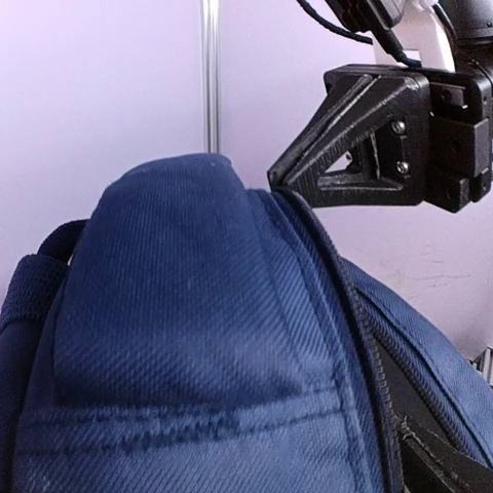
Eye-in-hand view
### In the picture from the camera on the wrist, what's the up/down difference between the bag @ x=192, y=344 and the gripper's direction line? Tell me briefly.
Just 1.7 inches up.

